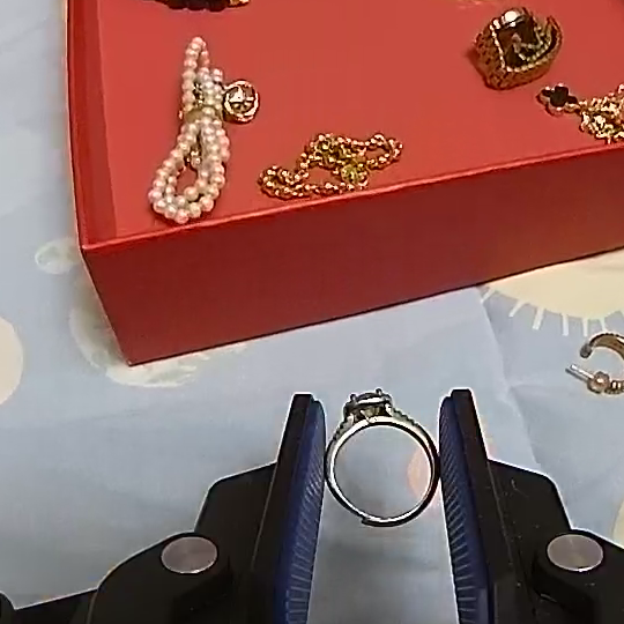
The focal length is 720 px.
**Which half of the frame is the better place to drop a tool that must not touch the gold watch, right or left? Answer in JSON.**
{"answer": "left"}

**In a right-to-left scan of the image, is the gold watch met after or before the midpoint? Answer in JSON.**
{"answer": "before"}

